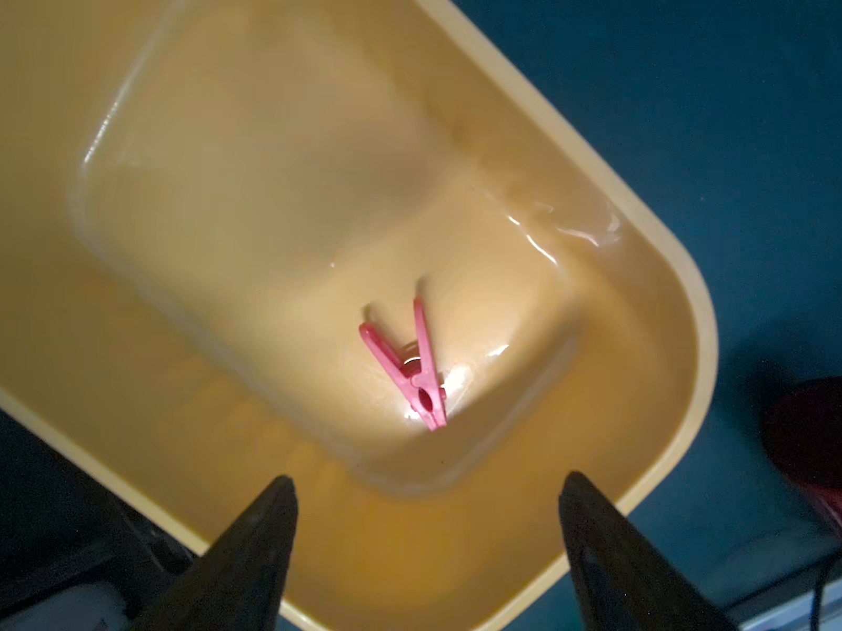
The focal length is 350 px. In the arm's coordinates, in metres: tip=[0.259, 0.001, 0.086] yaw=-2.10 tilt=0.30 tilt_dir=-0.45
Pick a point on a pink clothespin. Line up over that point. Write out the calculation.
Pink clothespin: at (416, 371)
Spot straight below the gripper: (426, 386)
Gap right in the image ≈ -0.005 m
Gap up in the image ≈ 0.007 m
Image right, in the arm's axes = (cos(yaw), sin(yaw)) = (cos(-2.10), sin(-2.10)) = (-0.505, -0.863)
Image up, in the arm's axes = (-sin(yaw), cos(yaw)) = (0.863, -0.505)
Move = gap right × image right + gap up × image up = -0.005 × (-0.505, -0.863) + 0.007 × (0.863, -0.505) = (0.009, 0.001) m
Target = tip + move = (0.259, 0.001) + (0.009, 0.001) = (0.268, 0.002) m
Distance to move = √(0.009² + 0.001²) = 0.009 m
Already lined up (within 0.02 m)? 0.009 < 0.02, so yes
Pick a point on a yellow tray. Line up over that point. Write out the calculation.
Yellow tray: at (242, 191)
Spot straight below the gripper: (426, 386)
Gap right in the image ≈ -0.083 m
Gap up in the image ≈ 0.083 m
Image right, in the arm's axes = (cos(yaw), sin(yaw)) = (cos(-2.10), sin(-2.10)) = (-0.505, -0.863)
Image up, in the arm's axes = (-sin(yaw), cos(yaw)) = (0.863, -0.505)
Move = gap right × image right + gap up × image up = -0.083 × (-0.505, -0.863) + 0.083 × (0.863, -0.505) = (0.114, 0.030) m
Target = tip + move = (0.259, 0.001) + (0.114, 0.030) = (0.373, 0.031) m
Distance to move = √(0.114² + 0.030²) = 0.118 m
Already lined up (within 0.02 m)? 0.118 ≥ 0.02, so no
